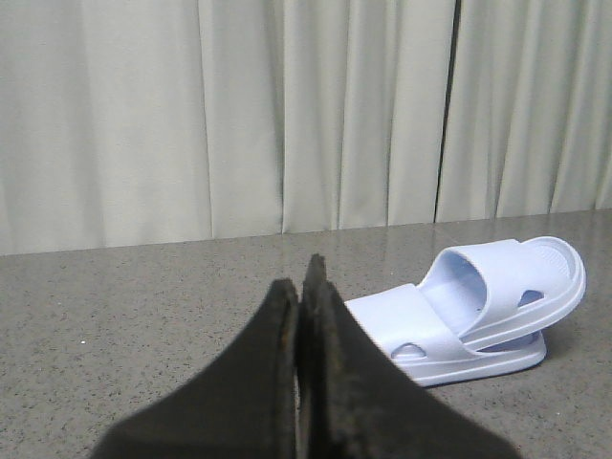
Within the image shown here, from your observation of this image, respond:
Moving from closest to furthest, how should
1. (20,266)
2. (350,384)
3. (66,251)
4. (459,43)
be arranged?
(350,384) < (20,266) < (66,251) < (459,43)

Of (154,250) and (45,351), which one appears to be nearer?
(45,351)

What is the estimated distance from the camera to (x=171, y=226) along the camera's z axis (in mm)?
753

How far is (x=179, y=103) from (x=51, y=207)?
0.797 feet

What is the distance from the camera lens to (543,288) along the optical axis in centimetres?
42.6

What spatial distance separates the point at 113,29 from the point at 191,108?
5.75 inches

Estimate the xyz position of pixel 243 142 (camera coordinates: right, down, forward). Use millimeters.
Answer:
(-100, -105, 739)

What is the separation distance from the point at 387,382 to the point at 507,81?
86.9cm

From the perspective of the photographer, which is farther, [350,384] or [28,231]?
[28,231]

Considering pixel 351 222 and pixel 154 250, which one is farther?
pixel 351 222

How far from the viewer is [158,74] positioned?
2.245 feet

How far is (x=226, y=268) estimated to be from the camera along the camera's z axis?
661 mm

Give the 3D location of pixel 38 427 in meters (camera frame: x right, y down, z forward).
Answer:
(-0.204, 0.167, 0.359)

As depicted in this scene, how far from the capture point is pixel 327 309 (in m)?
0.103

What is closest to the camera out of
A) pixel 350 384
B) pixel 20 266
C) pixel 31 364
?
pixel 350 384

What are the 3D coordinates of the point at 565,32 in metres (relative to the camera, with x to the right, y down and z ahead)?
(0.459, -0.311, 0.838)

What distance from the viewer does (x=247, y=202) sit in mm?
768

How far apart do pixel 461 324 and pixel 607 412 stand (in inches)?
5.06

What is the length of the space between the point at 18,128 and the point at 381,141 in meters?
0.552

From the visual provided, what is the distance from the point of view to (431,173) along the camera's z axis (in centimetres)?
84.4

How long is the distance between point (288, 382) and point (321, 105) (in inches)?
27.90

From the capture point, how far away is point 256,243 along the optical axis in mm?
760

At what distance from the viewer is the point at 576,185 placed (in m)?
0.944
